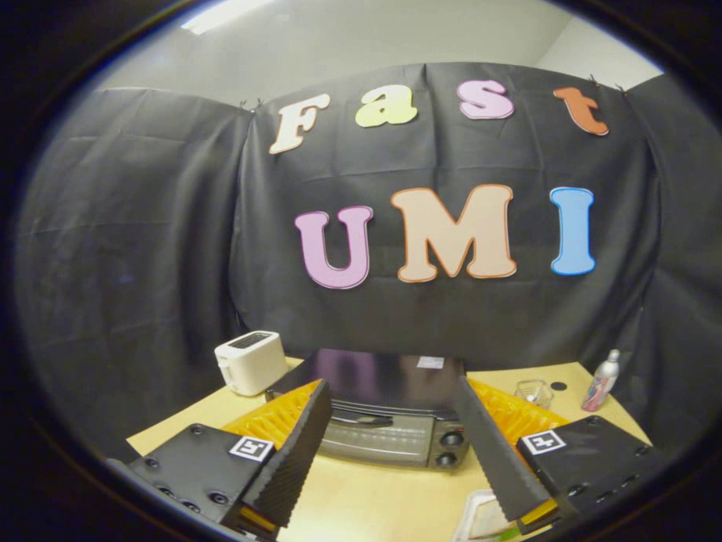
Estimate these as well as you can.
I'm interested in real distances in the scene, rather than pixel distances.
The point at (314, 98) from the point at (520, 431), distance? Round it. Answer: roughly 126 centimeters
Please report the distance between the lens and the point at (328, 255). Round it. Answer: roughly 87 centimeters
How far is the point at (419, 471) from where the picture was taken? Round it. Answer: roughly 33 centimeters
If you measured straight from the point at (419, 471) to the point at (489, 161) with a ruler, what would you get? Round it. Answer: roughly 91 centimeters
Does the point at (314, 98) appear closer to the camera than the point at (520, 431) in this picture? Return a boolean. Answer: false
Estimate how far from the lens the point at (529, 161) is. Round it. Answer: roughly 57 centimeters
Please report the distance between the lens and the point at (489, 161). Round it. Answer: roughly 62 centimeters
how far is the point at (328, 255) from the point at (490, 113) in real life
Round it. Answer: roughly 79 centimeters
